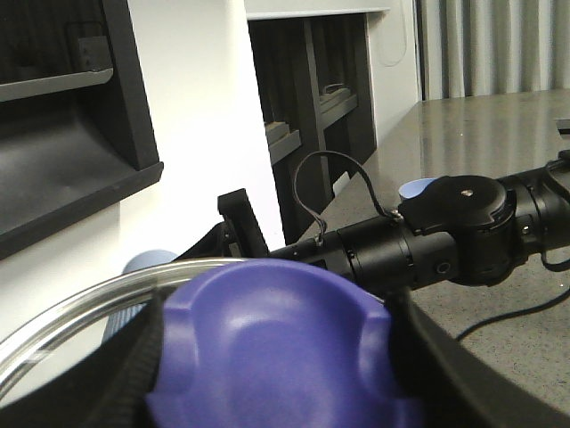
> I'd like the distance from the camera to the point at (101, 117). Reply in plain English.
Close to 46.1 cm.
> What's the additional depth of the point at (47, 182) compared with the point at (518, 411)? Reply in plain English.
About 33.4 cm further away.
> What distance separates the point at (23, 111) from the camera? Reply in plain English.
It's 40.6 cm away.
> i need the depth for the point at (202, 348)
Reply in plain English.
About 10.3 cm.
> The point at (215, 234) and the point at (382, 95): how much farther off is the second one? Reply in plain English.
Roughly 232.8 cm farther from the camera.
